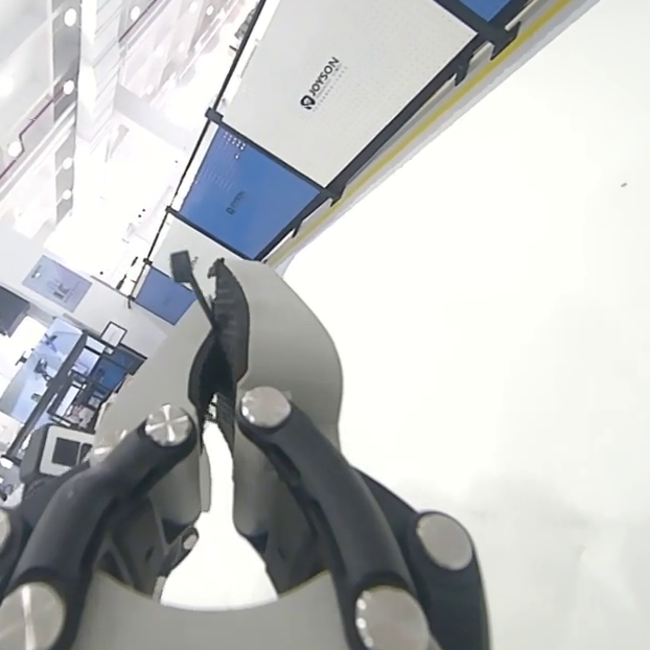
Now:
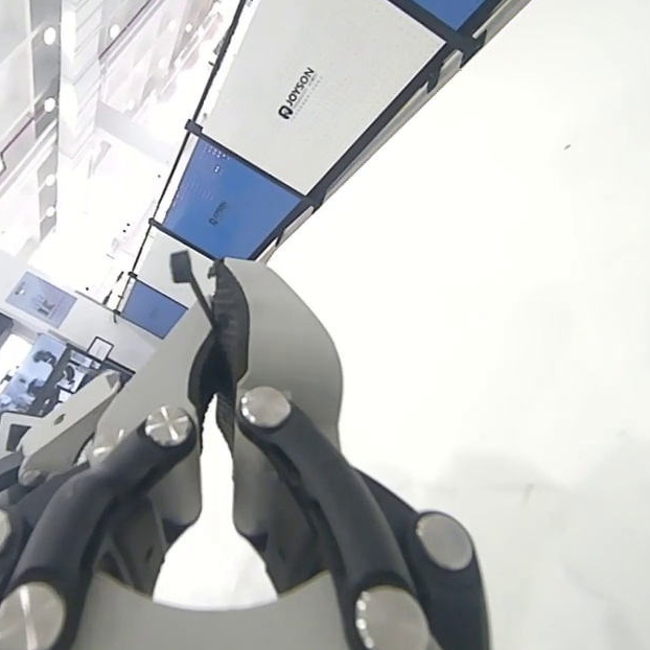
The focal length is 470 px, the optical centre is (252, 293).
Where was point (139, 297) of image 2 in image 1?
[153, 283]
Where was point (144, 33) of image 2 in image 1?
[165, 16]
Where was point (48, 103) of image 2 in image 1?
[67, 86]
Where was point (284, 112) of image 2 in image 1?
[307, 102]
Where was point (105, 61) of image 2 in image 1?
[124, 43]
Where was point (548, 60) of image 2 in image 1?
[604, 80]
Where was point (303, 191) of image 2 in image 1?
[323, 183]
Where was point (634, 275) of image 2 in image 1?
out of view
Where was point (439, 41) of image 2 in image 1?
[470, 32]
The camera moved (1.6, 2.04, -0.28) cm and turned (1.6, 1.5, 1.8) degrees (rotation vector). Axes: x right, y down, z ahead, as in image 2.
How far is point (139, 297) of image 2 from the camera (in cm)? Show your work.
Same point in image 1: (153, 283)
Lens distortion: small
With the camera's turn undone = (153, 283) rotated by (-1.6, -1.5, -1.8) degrees = (140, 299)
Shift in y = 299 − 297 = 2 px, too small to triangulate
Estimated depth ≈ 415.3 cm
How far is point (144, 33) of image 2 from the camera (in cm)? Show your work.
Same point in image 1: (165, 16)
Lens distortion: small
With the camera's turn undone = (165, 16) rotated by (-1.6, -1.5, -1.8) degrees = (145, 35)
Shift in y = 35 − 33 = 2 px, too small to triangulate
Estimated depth ≈ 535.5 cm
